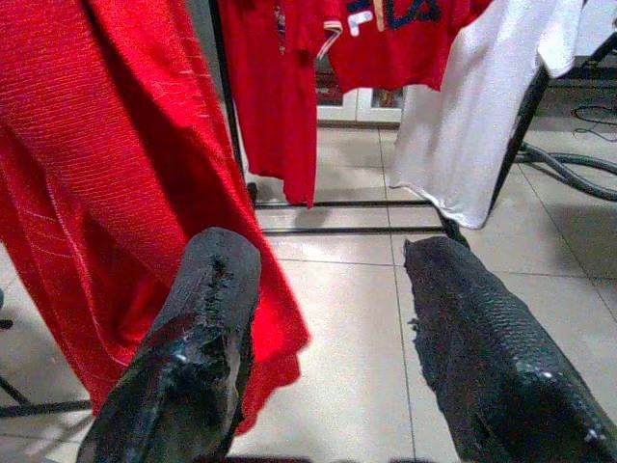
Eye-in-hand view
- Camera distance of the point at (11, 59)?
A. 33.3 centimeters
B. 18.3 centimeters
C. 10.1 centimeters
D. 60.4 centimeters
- C
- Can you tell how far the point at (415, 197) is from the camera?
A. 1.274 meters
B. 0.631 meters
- A
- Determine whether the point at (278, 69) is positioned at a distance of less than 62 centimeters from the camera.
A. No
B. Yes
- A
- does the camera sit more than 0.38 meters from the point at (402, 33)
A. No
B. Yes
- B
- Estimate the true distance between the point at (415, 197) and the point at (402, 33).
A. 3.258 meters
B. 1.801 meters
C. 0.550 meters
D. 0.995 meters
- C
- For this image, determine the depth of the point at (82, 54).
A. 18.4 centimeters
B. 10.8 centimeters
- B
